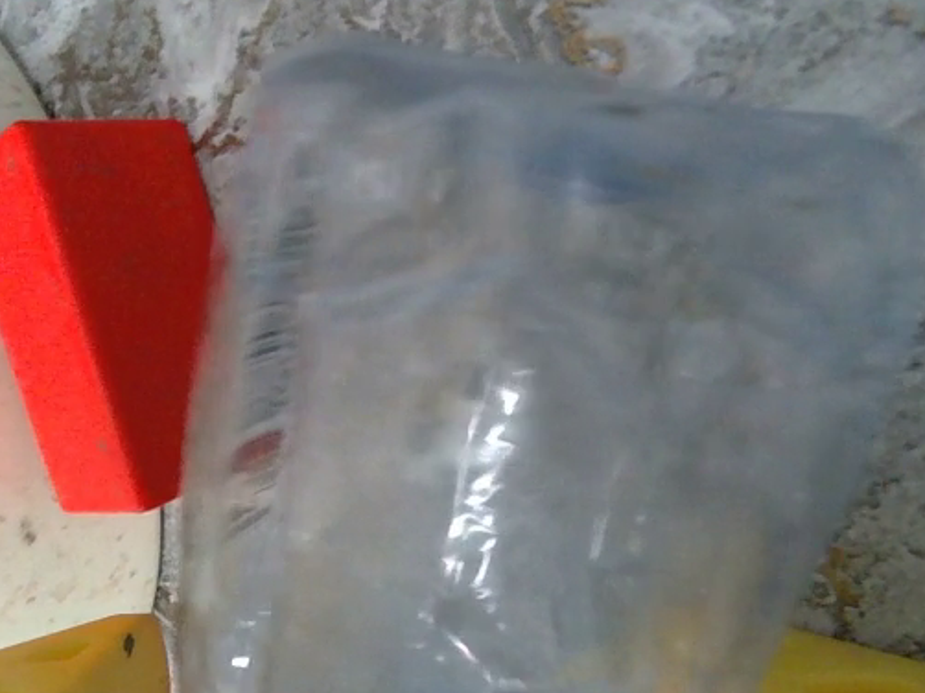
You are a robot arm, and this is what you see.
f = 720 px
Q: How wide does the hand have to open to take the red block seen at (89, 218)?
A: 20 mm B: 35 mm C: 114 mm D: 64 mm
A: B
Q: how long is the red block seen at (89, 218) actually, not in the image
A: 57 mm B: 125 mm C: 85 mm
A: A
